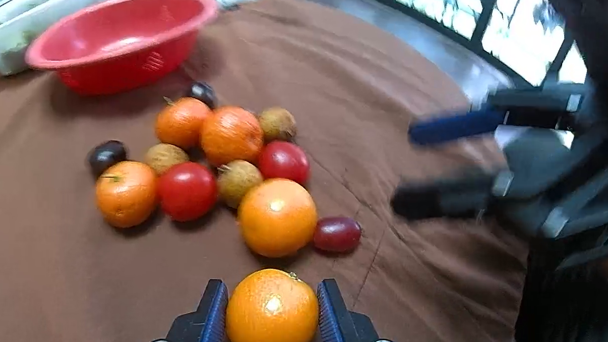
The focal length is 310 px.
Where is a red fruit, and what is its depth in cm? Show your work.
Position in the image: (335, 233)
Opposite edges: (337, 217), (337, 252)
Span in the image = 252 - 217 = 35 px
Actual span: about 1.9 cm
Distance from the camera = focal length * actual span / span in the image = 310 * 1.9 / 35 = 16.8 cm
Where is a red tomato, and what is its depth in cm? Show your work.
Position in the image: (186, 188)
Opposite edges: (159, 198), (216, 185)
Span in the image = sqrt((216 - 159)^2 + (198 - 185)^2) = 58 px
Actual span: about 3.2 cm
Distance from the camera = focal length * actual span / span in the image = 310 * 3.2 / 58 = 17.1 cm
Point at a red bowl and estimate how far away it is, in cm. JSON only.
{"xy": [125, 60], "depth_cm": 20.4}
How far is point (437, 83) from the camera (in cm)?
30.9
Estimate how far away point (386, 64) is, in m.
0.318
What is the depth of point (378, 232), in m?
0.179
